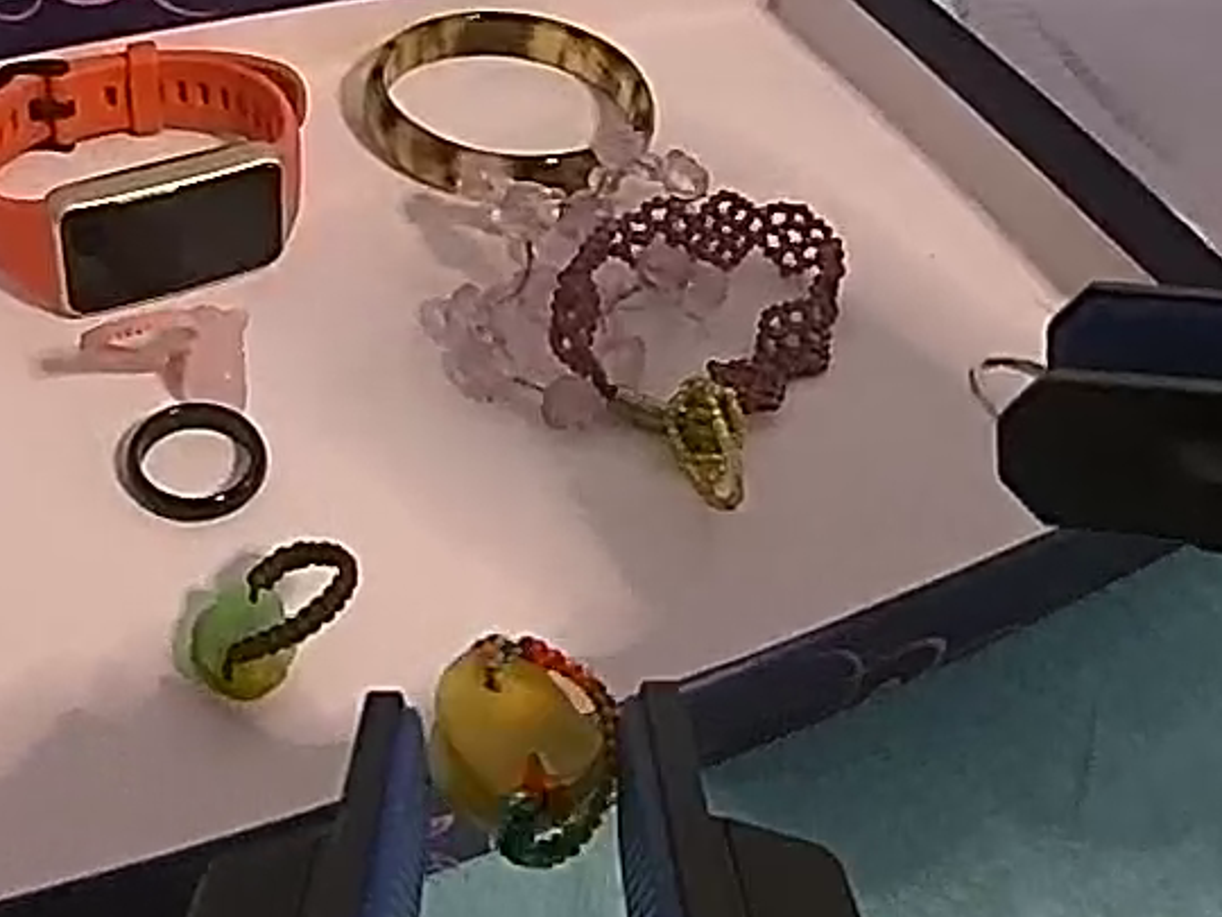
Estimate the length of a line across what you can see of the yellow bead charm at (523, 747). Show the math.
Physical span ≈ 2.2 cm
Endpoints: (523, 637), (523, 866)
Span in pixels = 866 - 637 = 229 px
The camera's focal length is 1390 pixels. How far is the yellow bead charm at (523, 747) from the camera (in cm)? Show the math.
Distance from the camera = focal length · physical span / span in pixels = 1390 · 2.2 / 229 = 13.4 cm
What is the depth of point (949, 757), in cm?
19.6
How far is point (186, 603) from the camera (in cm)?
19.8
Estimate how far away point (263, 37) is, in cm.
28.8
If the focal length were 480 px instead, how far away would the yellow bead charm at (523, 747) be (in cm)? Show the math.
Distance from the camera = focal length · physical span / span in pixels = 480 · 2.2 / 229 = 4.6 cm
